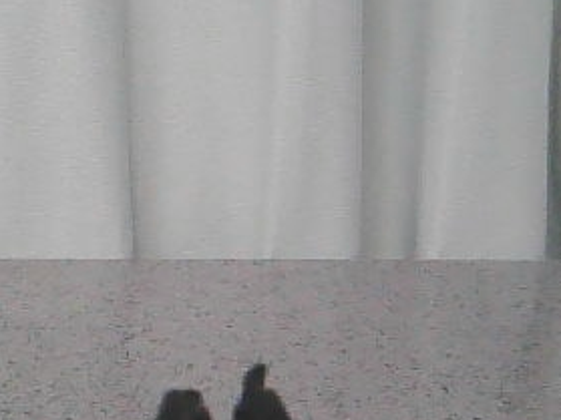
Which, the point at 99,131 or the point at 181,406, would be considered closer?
the point at 181,406

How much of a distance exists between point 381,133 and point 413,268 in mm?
95

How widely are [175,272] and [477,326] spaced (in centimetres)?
19.3

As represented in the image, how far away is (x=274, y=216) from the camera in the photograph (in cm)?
67.2

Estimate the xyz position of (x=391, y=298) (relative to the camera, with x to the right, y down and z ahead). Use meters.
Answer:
(0.069, 0.055, 0.628)

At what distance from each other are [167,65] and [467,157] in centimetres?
21.3

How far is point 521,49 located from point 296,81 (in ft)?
0.51

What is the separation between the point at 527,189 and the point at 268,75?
0.20m

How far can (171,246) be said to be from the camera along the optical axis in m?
0.70

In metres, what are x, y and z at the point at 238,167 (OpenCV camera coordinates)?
(-0.029, -0.029, 0.676)

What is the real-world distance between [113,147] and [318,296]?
166 millimetres

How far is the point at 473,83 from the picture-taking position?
665 millimetres

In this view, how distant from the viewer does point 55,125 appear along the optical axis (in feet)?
2.08

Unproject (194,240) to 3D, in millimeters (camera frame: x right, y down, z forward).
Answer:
(-61, 21, 693)

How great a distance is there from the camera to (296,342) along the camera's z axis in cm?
56.1

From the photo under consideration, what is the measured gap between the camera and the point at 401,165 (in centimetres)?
69.3

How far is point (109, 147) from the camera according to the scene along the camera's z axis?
64.7 centimetres

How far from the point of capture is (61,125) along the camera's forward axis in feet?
2.08

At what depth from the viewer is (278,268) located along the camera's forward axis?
664 millimetres
